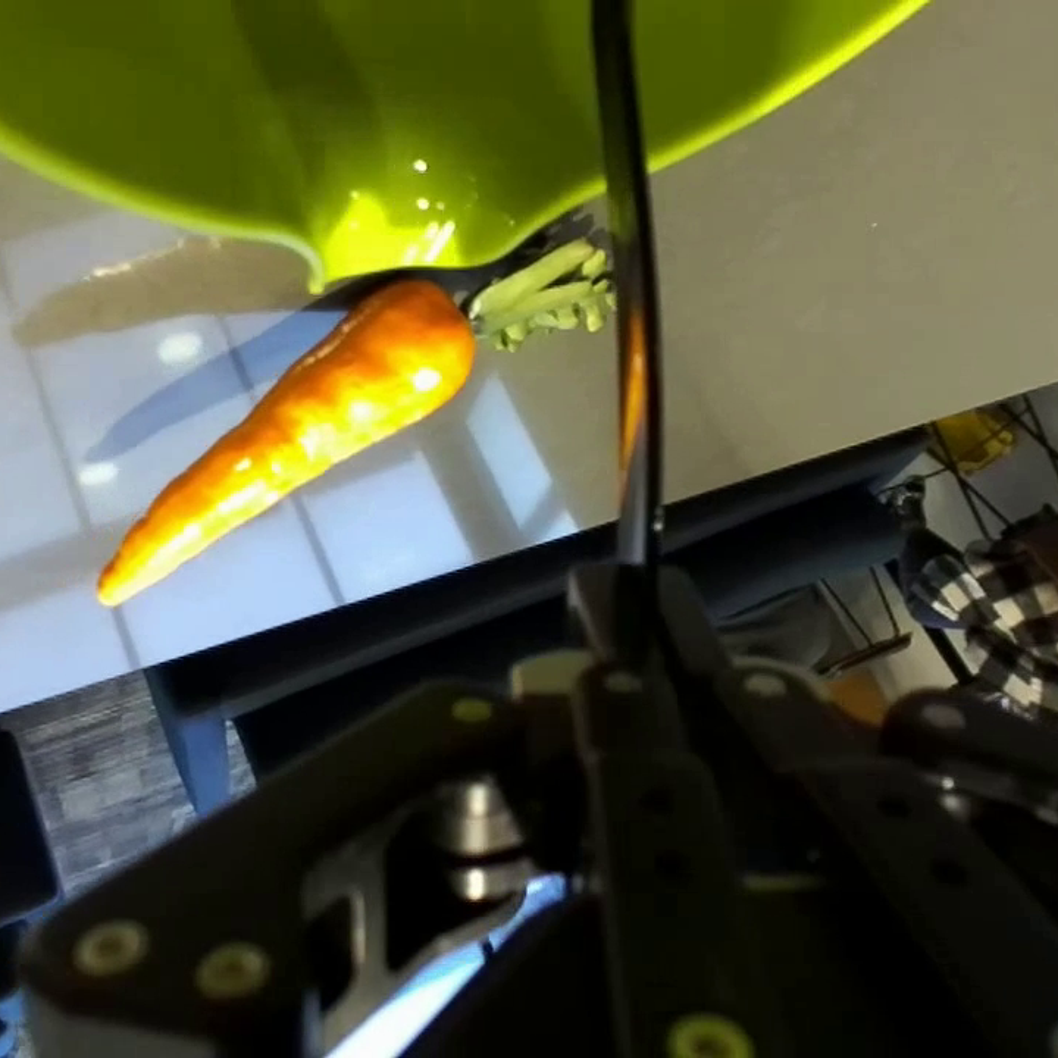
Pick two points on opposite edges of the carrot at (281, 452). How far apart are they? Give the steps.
Actual size ~ 13.9 cm
Edges: (103, 601), (456, 307)
Apparent size = sqrt((456 - 103)**2 + (601 - 307)**2) = 459 px
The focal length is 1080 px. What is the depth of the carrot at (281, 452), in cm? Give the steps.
Distance = focal length * actual size / apparent size = 1080 * 13.9 / 459 = 32.7 cm
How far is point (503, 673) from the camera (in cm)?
200.6
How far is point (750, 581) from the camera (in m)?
2.165
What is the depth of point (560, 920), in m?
0.092
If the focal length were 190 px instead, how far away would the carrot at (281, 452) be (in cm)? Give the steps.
Distance = focal length * actual size / apparent size = 190 * 13.9 / 459 = 5.8 cm
